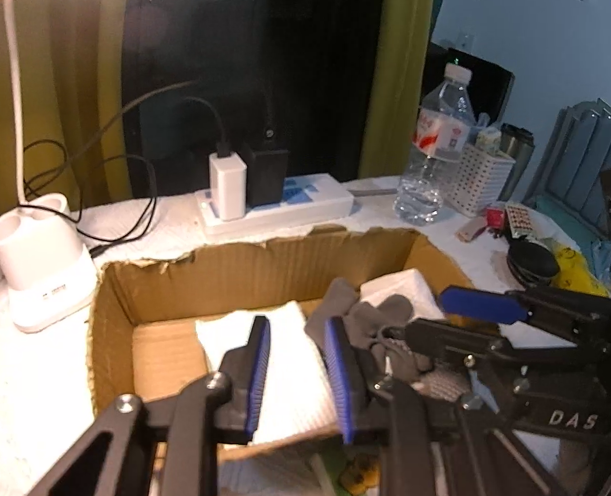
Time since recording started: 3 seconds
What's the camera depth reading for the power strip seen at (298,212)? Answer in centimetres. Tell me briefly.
Roughly 33 cm.

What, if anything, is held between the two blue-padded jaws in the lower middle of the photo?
Nothing is held between them; the jaws are open.

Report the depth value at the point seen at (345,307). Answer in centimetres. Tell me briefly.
Roughly 21 cm.

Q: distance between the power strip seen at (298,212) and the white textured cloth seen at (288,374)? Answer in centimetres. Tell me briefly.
Best guess: 20 cm.

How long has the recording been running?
3 seconds

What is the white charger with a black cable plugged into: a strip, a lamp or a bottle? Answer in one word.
Strip

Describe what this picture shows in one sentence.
Black gripper jaws with blue pads reach toward an open cardboard box holding white and grey cloth items, on a white-covered table with a power strip, a plastic bottle and other odds and ends.

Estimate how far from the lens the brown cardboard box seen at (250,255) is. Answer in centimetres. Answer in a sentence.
The camera is 20 cm from the brown cardboard box seen at (250,255).

